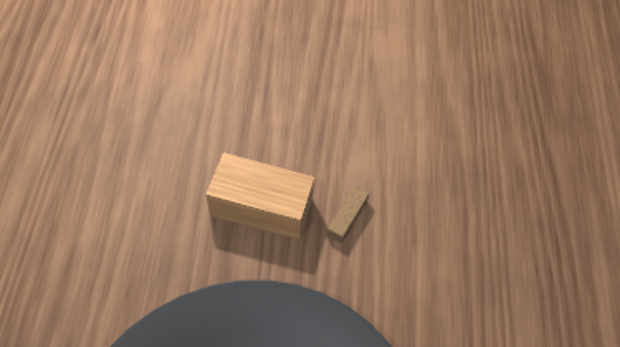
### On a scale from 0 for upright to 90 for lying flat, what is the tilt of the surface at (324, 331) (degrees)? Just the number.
66

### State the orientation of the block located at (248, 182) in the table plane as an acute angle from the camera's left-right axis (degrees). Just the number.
16

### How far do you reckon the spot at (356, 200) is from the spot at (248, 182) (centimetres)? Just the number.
9.7

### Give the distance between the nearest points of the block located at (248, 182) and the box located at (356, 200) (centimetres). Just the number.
2.1

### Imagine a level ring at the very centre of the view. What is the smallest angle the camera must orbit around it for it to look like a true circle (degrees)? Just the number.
30

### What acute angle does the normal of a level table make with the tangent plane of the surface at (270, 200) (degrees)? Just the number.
89

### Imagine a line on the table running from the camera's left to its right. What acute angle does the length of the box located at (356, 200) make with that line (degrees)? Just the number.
60

